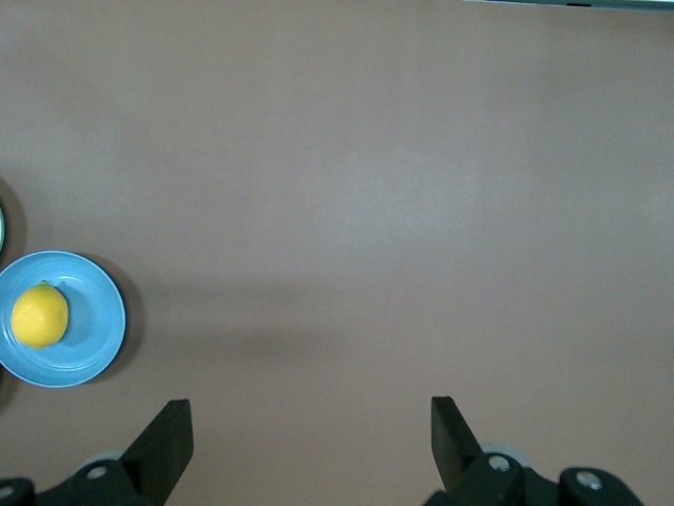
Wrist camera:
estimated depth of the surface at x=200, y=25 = 597 mm
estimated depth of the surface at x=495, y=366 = 631 mm
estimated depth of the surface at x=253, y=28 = 599 mm
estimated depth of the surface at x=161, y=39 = 597 mm
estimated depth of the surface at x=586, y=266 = 627 mm
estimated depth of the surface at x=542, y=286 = 627 mm
